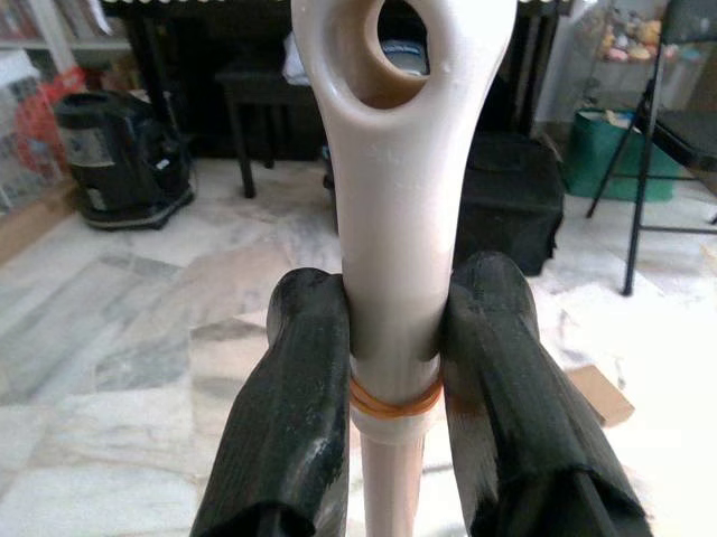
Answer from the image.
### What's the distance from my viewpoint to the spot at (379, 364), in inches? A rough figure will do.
4 in

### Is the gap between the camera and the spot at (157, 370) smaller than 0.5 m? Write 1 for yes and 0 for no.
0

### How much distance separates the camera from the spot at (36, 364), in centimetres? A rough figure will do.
105 cm

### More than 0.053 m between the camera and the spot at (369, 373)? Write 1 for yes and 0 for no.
1

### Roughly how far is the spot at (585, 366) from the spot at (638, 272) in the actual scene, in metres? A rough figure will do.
0.48 m

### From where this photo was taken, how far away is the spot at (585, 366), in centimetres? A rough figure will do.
98 cm

